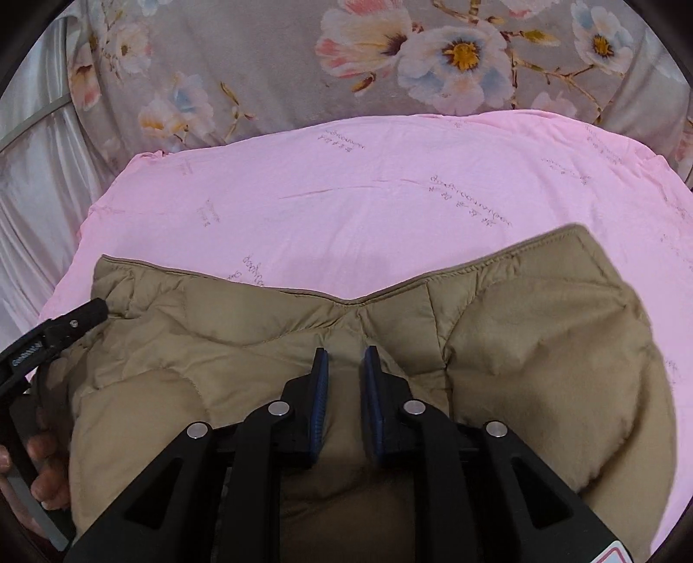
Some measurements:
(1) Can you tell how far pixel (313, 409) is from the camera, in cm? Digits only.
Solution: 7.9
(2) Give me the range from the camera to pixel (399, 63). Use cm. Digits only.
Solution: 34.3
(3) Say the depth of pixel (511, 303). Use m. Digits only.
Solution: 0.126
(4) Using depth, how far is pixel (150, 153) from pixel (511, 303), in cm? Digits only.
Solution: 89.2
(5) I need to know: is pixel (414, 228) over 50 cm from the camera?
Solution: no
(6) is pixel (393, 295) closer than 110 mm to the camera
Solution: no
